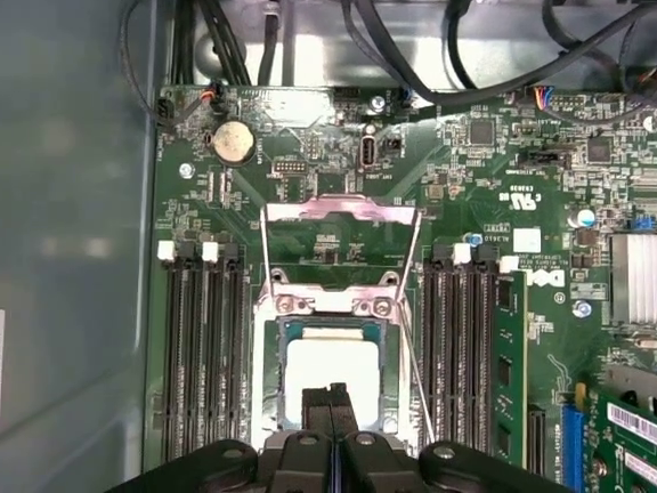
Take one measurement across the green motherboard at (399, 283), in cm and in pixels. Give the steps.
Real size: about 22.7 cm
Edges: (151, 272), (622, 294)
Apparent size = sqrt((622 - 151)^2 + (294 - 272)^2) = 472 px
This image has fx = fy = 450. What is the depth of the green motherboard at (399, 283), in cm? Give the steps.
Distance from the camera = focal length * real size / apparent size = 450 * 22.7 / 472 = 21.6 cm
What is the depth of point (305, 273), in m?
0.222
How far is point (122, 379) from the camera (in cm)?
20.0
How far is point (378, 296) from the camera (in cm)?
21.6
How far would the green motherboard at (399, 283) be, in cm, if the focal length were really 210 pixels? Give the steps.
Distance from the camera = focal length * real size / apparent size = 210 * 22.7 / 472 = 10.1 cm
